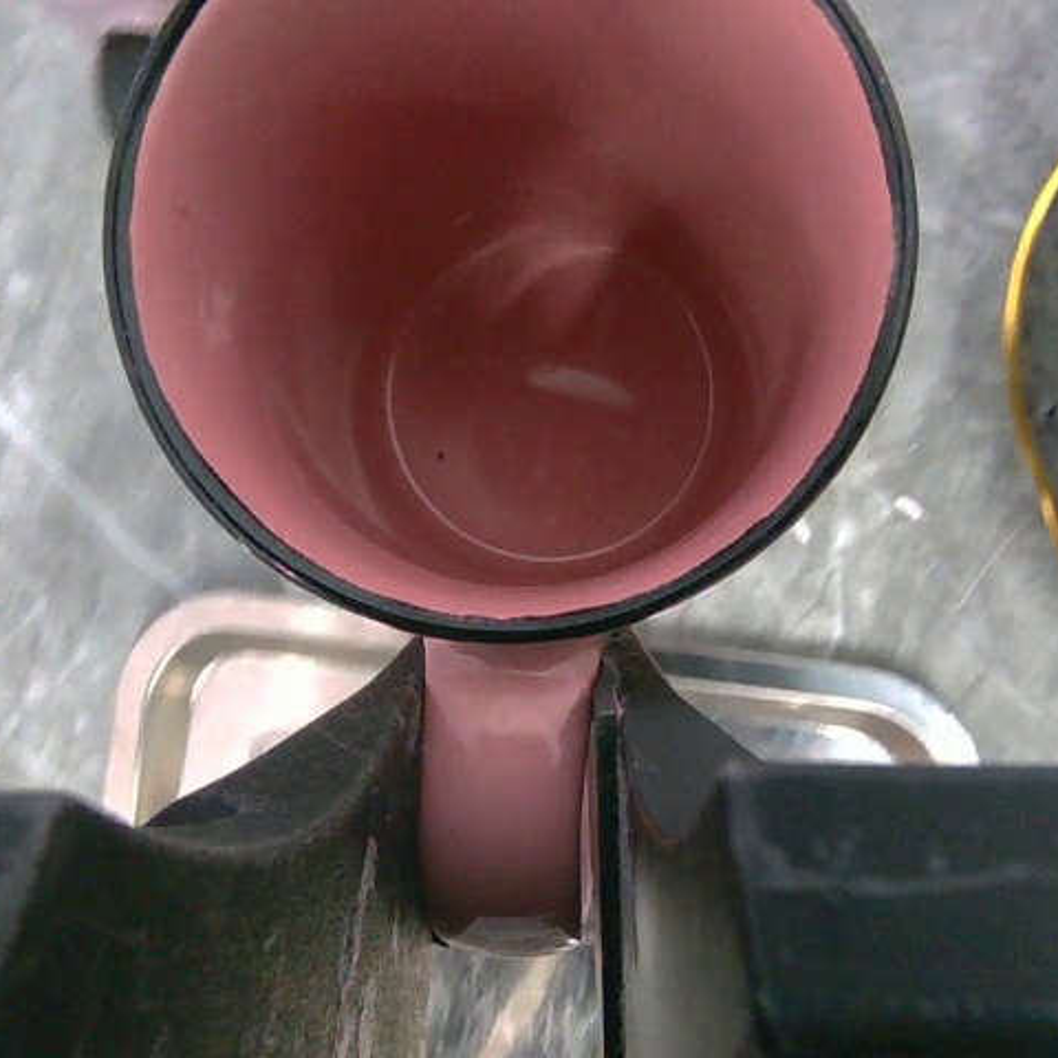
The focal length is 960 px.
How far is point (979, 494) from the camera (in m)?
0.279
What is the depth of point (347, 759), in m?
0.087
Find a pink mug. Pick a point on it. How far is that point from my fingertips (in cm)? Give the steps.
Where the fingertips would meet: pixel (535, 645), depth ≈ 14.9 cm
Pink mug: pixel (512, 232), depth ≈ 16.2 cm
Ahead = object depth − fingertip depth = 16.2 − 14.9 = 1.3 cm
Right of the fingertips ≈ -0.4 cm
Down from the fingertips ≈ -6.8 cm
Total distance = √(ahead² + right² + down²) = √(1.3² + (-0.4)² + (-6.8)²) = 6.9 cm
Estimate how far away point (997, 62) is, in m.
0.287
